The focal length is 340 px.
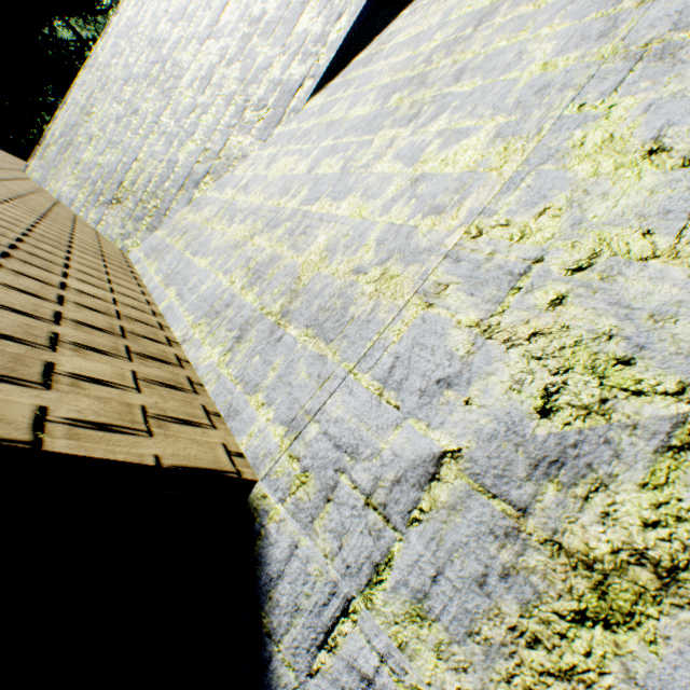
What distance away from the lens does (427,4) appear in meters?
3.67

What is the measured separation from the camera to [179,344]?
7.60 feet

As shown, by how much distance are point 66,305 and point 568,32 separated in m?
3.02

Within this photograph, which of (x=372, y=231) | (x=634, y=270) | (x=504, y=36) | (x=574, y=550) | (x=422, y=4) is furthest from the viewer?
(x=422, y=4)

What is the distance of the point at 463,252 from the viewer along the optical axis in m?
1.37

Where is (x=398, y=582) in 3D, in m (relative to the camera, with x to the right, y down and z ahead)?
(0.15, 0.65, 0.94)

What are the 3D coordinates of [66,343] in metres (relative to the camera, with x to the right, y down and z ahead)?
(-1.15, -0.01, 1.42)

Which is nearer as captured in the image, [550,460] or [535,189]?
[550,460]

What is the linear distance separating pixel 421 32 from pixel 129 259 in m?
4.31

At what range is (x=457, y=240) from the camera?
1417 mm

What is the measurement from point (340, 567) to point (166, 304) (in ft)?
8.54

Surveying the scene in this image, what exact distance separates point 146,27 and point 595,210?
9517 millimetres

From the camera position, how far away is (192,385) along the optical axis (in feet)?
5.82

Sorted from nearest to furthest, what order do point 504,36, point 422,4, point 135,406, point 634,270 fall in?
1. point 634,270
2. point 135,406
3. point 504,36
4. point 422,4

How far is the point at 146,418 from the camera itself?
1234 millimetres

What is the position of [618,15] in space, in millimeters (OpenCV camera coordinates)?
(1325, -1597, 1673)

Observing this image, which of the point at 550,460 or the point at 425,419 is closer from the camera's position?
the point at 550,460

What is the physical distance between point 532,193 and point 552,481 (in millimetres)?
1074

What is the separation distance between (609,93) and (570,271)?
953 mm

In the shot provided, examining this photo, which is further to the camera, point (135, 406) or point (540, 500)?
point (135, 406)

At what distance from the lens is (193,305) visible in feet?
8.45

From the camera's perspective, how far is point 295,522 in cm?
116

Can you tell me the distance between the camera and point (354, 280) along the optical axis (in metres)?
1.65
